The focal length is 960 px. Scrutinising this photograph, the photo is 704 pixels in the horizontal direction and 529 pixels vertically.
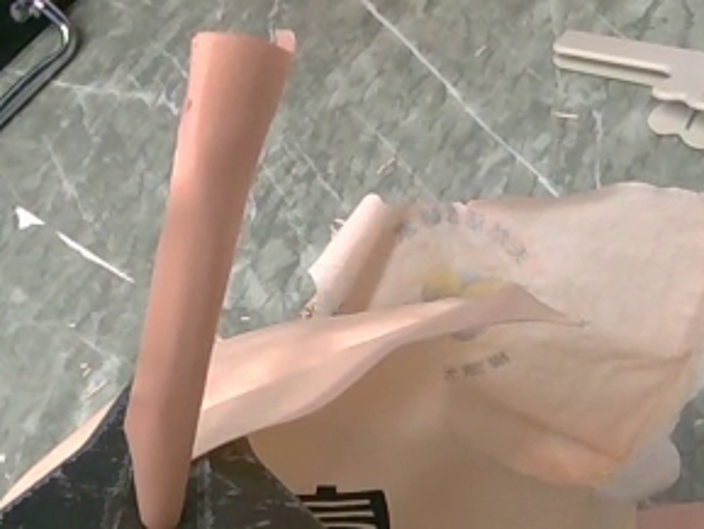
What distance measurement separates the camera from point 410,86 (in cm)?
47.3

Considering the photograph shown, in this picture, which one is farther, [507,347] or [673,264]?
[673,264]

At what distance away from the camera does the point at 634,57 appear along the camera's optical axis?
438 mm

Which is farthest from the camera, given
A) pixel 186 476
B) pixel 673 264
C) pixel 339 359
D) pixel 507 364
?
pixel 673 264

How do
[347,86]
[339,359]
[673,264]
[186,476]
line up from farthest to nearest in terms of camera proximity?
1. [347,86]
2. [673,264]
3. [339,359]
4. [186,476]

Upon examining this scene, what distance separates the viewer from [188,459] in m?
0.10

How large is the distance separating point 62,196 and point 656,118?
291 millimetres

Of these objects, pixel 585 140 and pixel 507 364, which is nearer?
pixel 507 364

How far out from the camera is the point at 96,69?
0.54 m

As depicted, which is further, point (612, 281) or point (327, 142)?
point (327, 142)

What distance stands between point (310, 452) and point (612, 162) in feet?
0.95

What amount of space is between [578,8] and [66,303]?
0.931 feet

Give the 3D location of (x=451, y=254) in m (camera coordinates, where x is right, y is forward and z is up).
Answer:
(0.022, 0.225, 0.002)

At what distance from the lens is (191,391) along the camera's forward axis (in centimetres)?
9.7

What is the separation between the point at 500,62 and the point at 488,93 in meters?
0.02

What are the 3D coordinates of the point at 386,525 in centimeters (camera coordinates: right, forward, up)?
(0.6, 17.4, -4.7)

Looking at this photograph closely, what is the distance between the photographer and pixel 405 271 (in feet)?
0.72

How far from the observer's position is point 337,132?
46.8 cm

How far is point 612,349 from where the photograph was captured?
0.20 metres

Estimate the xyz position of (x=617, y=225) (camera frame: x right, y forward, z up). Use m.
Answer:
(0.059, 0.224, 0.009)

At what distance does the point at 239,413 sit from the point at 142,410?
0.04 metres

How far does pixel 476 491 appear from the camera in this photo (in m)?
0.18

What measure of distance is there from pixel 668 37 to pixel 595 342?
0.29 meters
